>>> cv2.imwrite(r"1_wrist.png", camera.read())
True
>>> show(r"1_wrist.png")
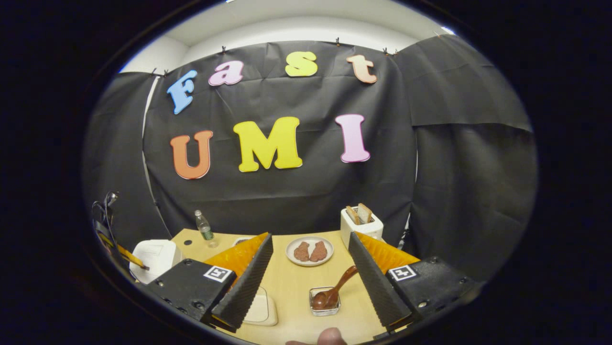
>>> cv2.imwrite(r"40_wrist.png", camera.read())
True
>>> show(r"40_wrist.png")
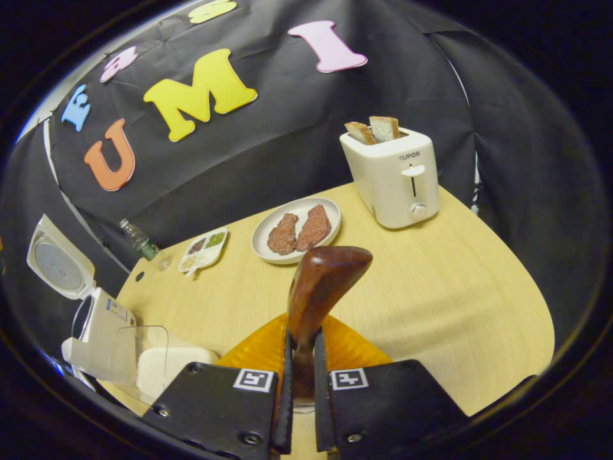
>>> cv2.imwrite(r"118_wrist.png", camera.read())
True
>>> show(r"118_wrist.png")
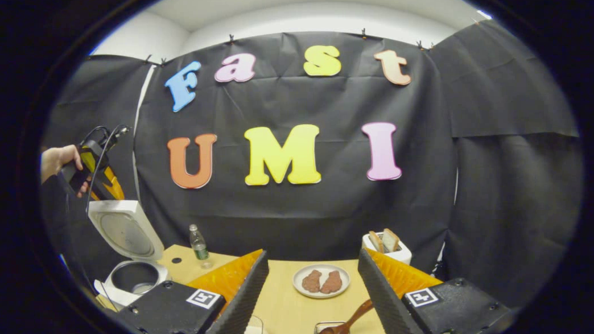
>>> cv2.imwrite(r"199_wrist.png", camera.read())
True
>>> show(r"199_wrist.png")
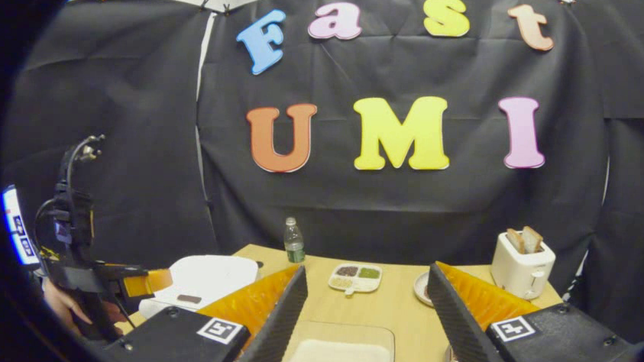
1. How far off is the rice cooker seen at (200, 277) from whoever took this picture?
Close to 44.8cm.
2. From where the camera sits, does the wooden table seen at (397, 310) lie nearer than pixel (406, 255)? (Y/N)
Y
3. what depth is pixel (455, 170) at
79.6cm.
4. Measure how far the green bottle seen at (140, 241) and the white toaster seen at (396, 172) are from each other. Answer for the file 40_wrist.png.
Around 68.0cm.
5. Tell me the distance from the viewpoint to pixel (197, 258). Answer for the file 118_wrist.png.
It's 58.0cm away.
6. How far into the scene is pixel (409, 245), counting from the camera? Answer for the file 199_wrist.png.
About 87.6cm.
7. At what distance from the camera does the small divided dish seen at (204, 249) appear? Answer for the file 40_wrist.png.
Somewhere near 52.0cm.
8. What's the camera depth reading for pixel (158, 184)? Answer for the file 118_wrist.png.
Depth: 79.0cm.
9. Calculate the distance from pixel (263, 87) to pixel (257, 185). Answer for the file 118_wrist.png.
I get 57.8cm.
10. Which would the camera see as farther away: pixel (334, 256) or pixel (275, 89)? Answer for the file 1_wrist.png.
Pixel (275, 89) is further away.
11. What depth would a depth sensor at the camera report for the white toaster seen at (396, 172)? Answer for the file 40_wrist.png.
It's about 25.8cm away.
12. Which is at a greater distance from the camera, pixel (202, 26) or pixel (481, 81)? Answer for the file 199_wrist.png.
It's pixel (202, 26).
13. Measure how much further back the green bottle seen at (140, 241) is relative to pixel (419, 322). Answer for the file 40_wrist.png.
Roughly 28.1cm farther from the camera.
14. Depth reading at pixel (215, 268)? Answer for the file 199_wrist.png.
It's about 49.5cm away.
